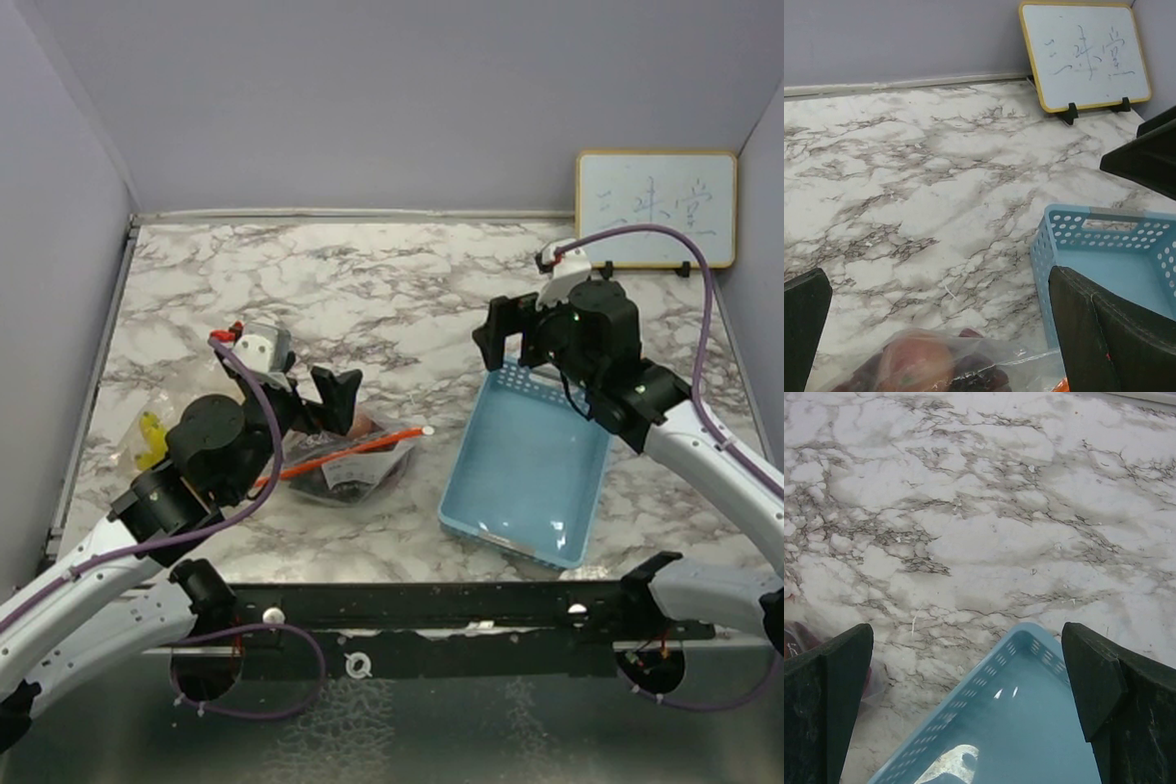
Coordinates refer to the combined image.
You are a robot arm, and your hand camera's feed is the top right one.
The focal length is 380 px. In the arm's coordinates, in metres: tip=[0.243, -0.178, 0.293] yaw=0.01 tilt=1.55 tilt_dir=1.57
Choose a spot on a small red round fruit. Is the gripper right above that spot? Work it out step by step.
Small red round fruit: pixel (918, 368)
Going straight down, the gripper lands at: (907, 377)
Error right in the image: about 0.008 m
Error up in the image: about 0.008 m
Image right, in the arm's axes = (cos(yaw), sin(yaw)) = (cos(0.01), sin(0.01)) = (1.000, 0.010)
Image up, in the arm's axes = (-sin(yaw), cos(yaw)) = (-0.010, 1.000)
Move = error right * image right + error up * image up = 0.008 * (1.000, 0.010) + 0.008 * (-0.010, 1.000) = (0.008, 0.008) m
Target = tip + move = (0.243, -0.178) + (0.008, 0.008) = (0.251, -0.170) m
Distance to move = sqrt(0.008^2 + 0.008^2) = 0.011 m
Lined up (within 0.02 m)? 0.011 < 0.02, so yes
